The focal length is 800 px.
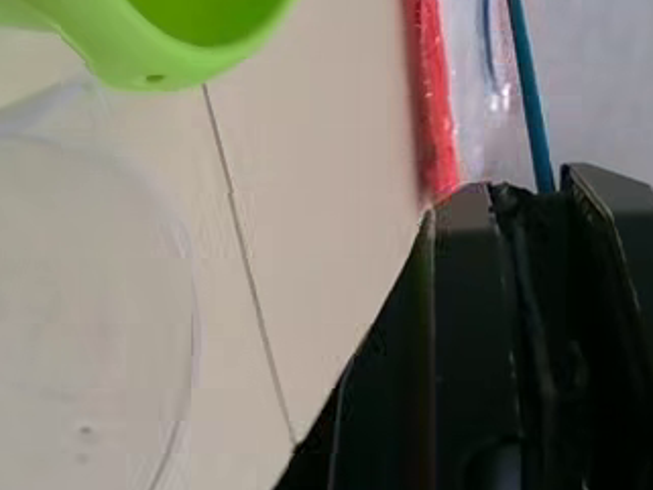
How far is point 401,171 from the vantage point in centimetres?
53.3

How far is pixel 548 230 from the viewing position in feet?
0.250

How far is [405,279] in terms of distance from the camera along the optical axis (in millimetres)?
73

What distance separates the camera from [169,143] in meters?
0.314

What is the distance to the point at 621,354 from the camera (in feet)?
0.196

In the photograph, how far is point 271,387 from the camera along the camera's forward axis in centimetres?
43.0

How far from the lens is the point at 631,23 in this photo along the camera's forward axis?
0.686 metres

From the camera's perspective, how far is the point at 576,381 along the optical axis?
6.4 cm

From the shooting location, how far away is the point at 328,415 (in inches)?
2.69

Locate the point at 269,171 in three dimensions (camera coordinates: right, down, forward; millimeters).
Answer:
(-27, -36, 398)
